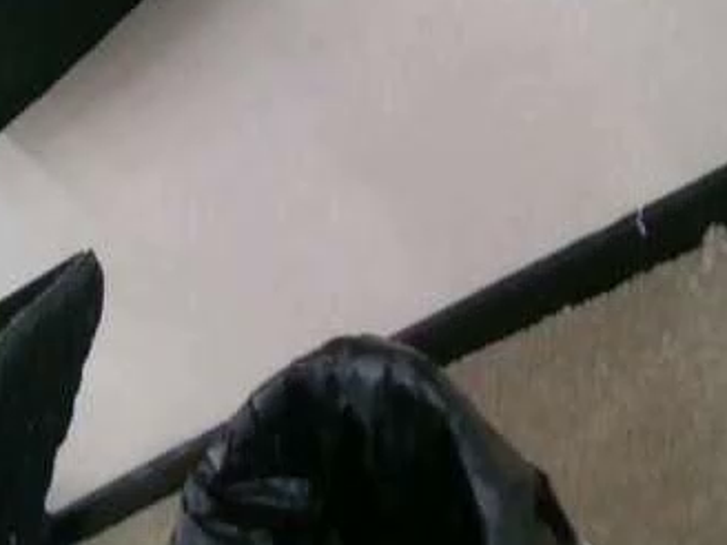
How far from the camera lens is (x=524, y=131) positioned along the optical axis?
54.6 cm

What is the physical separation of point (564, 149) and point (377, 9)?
171mm

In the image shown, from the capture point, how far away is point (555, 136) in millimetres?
549

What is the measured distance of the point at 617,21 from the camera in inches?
19.13

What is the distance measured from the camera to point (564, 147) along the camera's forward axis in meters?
0.555

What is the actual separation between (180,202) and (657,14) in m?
0.379

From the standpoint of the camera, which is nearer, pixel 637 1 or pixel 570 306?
pixel 637 1

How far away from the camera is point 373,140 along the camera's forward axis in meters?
0.556

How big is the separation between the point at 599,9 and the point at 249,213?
0.299 m

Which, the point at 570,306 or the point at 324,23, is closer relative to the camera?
the point at 324,23

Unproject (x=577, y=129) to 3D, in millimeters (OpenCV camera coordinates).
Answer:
(158, -80, 544)

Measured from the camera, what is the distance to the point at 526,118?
1.764 feet

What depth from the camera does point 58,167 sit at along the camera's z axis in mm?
580

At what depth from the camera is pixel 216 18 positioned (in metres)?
0.493

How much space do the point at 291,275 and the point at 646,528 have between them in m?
0.331

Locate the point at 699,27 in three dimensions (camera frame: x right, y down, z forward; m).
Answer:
(0.223, -0.123, 0.486)

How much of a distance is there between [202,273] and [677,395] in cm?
41.0

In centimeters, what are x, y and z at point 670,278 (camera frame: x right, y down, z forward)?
(25.9, 0.3, 62.2)

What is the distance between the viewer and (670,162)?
56.1 cm

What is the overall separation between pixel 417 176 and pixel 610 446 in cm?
22.8
